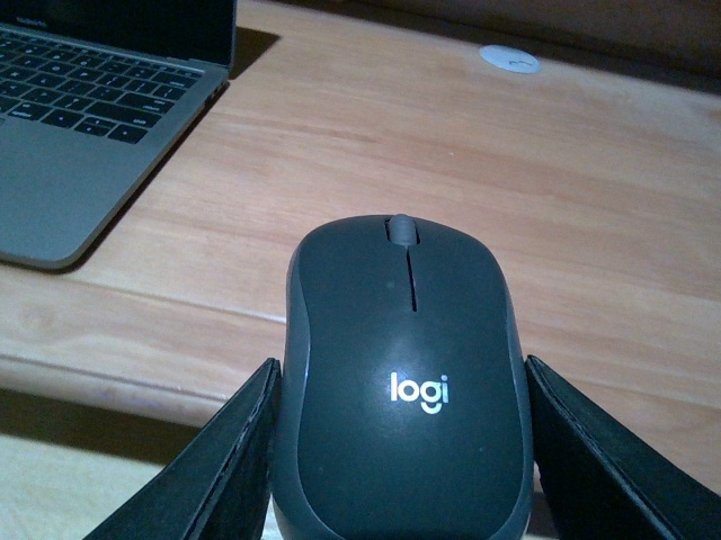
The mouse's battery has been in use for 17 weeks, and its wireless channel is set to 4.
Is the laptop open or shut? The laptop is open.
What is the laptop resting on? The laptop is resting on a wooden surface.
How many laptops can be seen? There is one laptop.
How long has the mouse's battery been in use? 17 weeks
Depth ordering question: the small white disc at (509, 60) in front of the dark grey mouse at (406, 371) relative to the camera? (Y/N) N
